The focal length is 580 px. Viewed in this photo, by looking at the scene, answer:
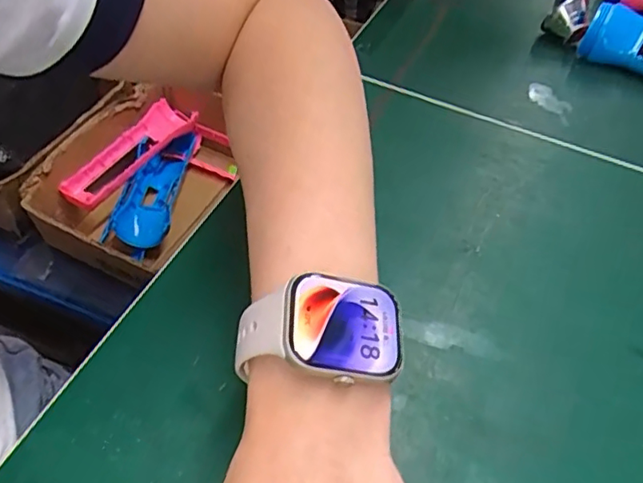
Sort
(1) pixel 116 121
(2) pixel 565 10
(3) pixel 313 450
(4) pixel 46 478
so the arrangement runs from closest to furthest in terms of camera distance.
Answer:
(3) pixel 313 450, (4) pixel 46 478, (2) pixel 565 10, (1) pixel 116 121

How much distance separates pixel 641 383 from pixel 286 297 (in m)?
0.218

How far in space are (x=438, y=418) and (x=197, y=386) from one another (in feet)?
0.415

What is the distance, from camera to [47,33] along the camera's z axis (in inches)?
8.94

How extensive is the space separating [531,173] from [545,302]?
4.40 inches

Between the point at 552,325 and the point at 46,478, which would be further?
the point at 552,325

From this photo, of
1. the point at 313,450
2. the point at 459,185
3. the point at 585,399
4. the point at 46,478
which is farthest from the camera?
the point at 459,185

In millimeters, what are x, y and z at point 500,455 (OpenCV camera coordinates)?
(90, 107, 290)

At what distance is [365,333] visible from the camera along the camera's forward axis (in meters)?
0.215

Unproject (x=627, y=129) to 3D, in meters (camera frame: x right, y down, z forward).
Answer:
(0.229, -0.084, 0.434)

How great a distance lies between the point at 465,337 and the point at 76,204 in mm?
401

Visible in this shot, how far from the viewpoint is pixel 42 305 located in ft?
1.734

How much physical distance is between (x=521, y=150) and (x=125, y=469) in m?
0.334

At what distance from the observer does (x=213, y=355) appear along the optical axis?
31.2cm

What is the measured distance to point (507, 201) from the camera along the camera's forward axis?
39.3cm

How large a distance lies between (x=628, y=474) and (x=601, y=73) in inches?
13.47

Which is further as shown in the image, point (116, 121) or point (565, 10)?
point (116, 121)

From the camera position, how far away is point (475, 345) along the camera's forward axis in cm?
32.8

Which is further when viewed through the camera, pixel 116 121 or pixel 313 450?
pixel 116 121

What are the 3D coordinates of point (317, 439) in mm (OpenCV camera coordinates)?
(-2, 70, 204)

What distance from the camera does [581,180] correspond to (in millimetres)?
410

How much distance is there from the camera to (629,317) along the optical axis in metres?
0.335

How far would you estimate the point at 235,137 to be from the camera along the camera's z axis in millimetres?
298
